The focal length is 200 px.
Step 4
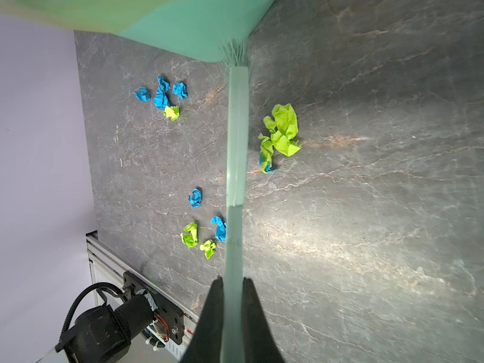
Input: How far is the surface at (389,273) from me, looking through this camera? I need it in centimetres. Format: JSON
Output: {"answer_cm": 19.6}
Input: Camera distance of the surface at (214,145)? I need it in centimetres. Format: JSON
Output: {"answer_cm": 27.7}
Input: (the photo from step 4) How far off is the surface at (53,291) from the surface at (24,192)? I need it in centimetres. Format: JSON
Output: {"answer_cm": 28.2}
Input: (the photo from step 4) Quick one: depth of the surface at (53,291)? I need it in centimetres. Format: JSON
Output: {"answer_cm": 55.7}
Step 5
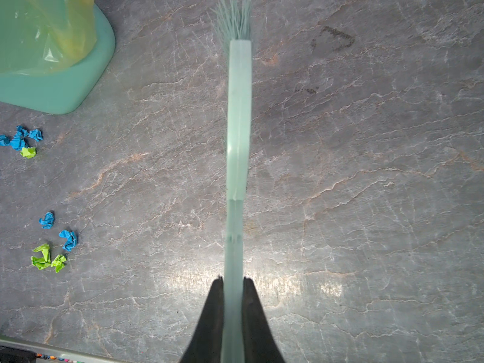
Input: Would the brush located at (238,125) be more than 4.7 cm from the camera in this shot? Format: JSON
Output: {"answer": true}
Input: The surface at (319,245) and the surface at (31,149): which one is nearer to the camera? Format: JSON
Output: {"answer": "surface at (319,245)"}
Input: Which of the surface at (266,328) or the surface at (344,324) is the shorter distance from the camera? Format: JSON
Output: {"answer": "surface at (266,328)"}
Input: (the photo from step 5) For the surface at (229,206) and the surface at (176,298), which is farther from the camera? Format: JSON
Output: {"answer": "surface at (176,298)"}
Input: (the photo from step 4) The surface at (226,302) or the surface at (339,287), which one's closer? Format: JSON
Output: {"answer": "surface at (226,302)"}
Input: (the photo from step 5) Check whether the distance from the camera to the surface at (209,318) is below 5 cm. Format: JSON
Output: {"answer": false}
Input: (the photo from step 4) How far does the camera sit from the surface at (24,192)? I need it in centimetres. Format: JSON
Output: {"answer_cm": 46.4}
